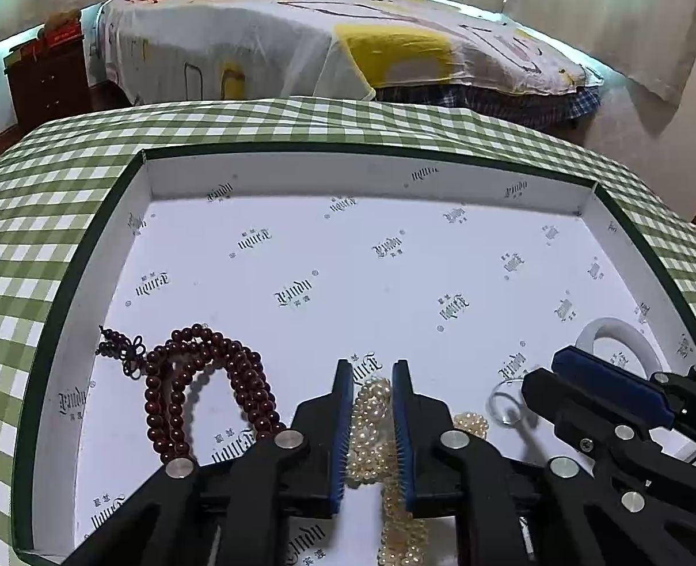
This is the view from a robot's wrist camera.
nearer of pixel 614,214 and pixel 447,417 - Pixel 447,417
pixel 324,399 range from camera - 0.096 m
pixel 188,27 camera distance - 0.526 m
measured depth of pixel 255,202 - 0.201 m
pixel 539,284 distance from viewpoint - 0.186 m
